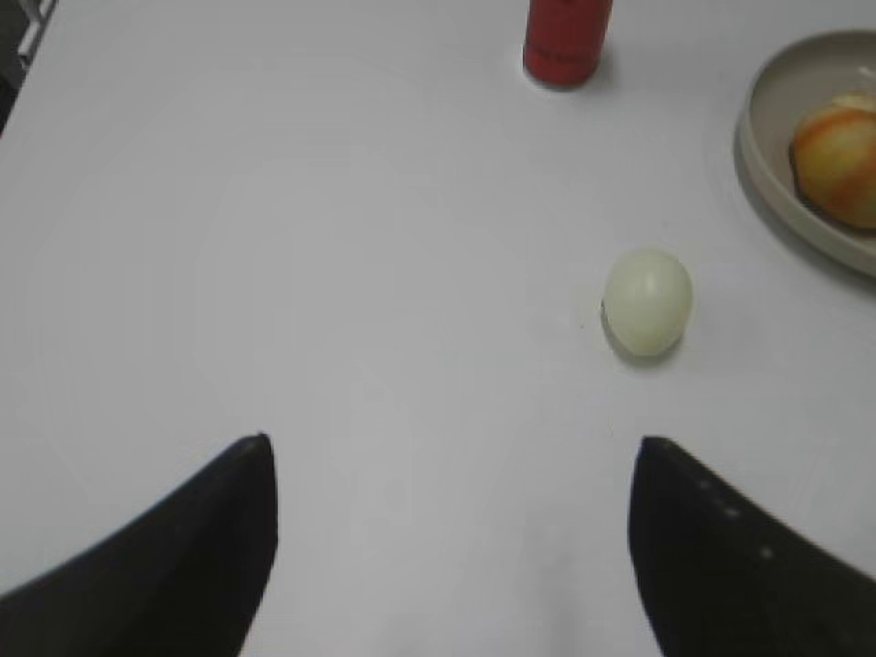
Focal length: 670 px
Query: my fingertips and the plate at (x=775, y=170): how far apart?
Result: The fingertips are 416 mm from the plate at (x=775, y=170).
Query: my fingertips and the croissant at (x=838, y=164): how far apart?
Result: The fingertips are 392 mm from the croissant at (x=838, y=164).
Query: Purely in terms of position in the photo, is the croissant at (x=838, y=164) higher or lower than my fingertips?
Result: In the photo, the croissant at (x=838, y=164) appears higher than the fingertips.
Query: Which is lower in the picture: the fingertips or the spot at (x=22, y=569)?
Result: In the picture, the spot at (x=22, y=569) appears lower than the fingertips.
